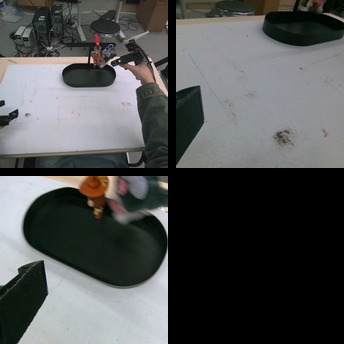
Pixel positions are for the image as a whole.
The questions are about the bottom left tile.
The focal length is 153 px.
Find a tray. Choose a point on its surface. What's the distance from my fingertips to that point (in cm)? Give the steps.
Where the fingertips would meet: at (114, 268), depth ≈ 11.2 cm
Tray: at (94, 256), depth ≈ 29.7 cm
Ahead = object depth - fingertip depth = 29.7 - 11.2 = 18.5 cm
Right of the fingertips ≈ -2.4 cm
Down from the fingertips ≈ -1.4 cm
Total distance = √(ahead² + right² + down²) = √(18.5² + (-2.4)² + (-1.4)²) = 18.7 cm
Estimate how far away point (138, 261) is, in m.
0.278
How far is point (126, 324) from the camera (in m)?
0.246
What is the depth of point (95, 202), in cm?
21.5
